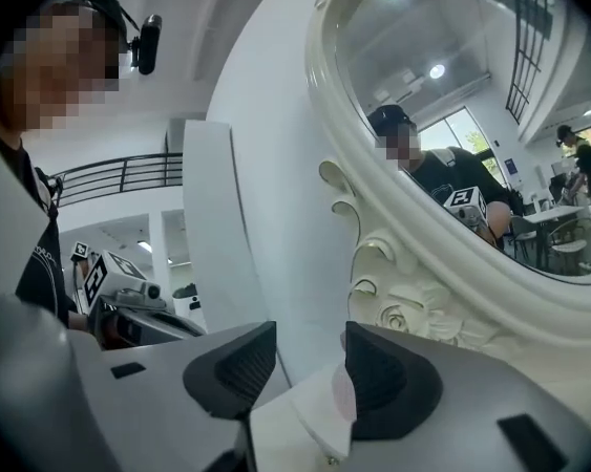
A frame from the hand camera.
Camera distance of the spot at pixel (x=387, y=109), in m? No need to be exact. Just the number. 0.15
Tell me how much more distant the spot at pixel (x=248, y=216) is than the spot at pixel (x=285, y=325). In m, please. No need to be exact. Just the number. 0.15
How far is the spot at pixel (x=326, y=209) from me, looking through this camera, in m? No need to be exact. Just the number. 0.29
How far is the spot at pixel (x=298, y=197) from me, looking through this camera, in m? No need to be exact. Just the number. 0.36
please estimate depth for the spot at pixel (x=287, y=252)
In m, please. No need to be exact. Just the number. 0.44
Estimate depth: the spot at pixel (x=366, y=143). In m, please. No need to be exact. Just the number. 0.16
